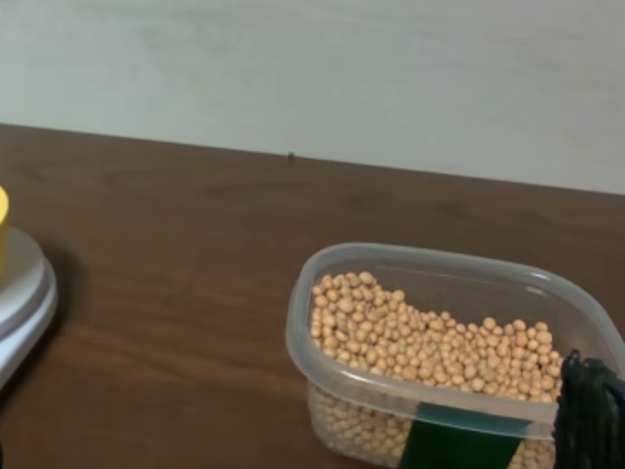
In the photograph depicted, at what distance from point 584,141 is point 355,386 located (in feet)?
1.479

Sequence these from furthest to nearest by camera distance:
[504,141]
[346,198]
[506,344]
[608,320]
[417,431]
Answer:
[504,141] → [346,198] → [506,344] → [608,320] → [417,431]

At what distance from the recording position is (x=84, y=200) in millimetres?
496

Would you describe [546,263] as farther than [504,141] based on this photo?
No

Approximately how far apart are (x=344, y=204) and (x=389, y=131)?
0.354ft

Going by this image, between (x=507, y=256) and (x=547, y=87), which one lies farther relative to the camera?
(x=547, y=87)

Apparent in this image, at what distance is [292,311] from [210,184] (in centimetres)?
29.8

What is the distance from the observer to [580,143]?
585mm

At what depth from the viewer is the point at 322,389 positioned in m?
0.264

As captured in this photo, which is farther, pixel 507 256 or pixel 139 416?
pixel 507 256

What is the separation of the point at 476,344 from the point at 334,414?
3.77 inches

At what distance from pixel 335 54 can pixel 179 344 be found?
1.119ft

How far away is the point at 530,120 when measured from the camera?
1.895ft

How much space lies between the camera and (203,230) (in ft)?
1.552

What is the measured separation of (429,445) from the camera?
0.265 meters

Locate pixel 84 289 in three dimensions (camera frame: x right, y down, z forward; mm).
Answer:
(-163, 39, 387)

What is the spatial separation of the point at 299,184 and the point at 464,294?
26.5 centimetres

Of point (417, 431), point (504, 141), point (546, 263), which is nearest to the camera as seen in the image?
point (417, 431)

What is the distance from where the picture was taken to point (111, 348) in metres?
0.342

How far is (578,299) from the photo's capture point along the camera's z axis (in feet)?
1.027

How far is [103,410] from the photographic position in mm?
299

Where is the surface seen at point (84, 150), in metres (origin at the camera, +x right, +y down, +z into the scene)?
(-0.246, -0.091, 0.586)

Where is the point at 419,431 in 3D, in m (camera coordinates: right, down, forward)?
(0.047, 0.088, 0.259)
